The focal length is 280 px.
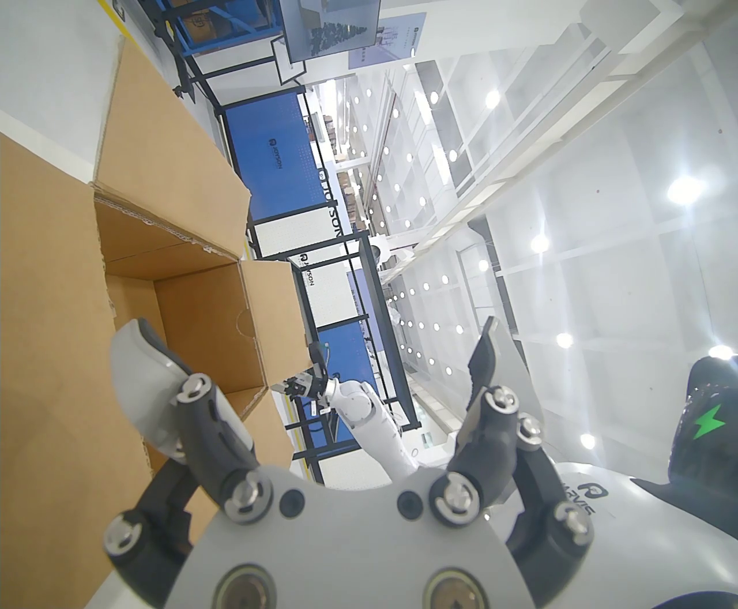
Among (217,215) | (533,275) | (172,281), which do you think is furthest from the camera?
(533,275)

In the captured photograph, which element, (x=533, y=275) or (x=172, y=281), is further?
(x=533, y=275)

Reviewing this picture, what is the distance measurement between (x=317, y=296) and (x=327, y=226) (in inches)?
32.29

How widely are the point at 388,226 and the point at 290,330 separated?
20.154 feet

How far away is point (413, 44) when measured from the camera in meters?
2.88

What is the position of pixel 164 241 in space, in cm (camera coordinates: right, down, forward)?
(-21.0, -7.6, 30.2)

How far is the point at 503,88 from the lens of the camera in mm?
3982

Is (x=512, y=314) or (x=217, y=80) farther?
(x=512, y=314)

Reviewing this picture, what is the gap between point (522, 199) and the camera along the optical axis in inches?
176.00

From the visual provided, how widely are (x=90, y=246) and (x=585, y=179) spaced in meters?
5.08

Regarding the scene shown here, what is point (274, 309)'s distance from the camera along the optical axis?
542 millimetres

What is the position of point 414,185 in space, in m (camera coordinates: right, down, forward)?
(1.381, -2.753, 6.074)

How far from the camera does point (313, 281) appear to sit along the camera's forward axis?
3.26 meters

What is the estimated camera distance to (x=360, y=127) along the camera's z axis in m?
5.42

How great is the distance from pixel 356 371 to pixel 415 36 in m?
3.75

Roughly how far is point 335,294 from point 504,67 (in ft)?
13.97

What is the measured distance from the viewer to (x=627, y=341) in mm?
3493

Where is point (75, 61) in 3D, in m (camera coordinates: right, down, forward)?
(-1.285, -1.151, 1.094)

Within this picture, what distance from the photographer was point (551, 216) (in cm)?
408.1

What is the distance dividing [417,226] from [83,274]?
666.6cm

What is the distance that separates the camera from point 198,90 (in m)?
2.68

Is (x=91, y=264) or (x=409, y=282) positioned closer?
(x=91, y=264)

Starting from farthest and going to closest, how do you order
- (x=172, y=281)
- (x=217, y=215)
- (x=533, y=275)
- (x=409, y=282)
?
(x=409, y=282) → (x=533, y=275) → (x=172, y=281) → (x=217, y=215)
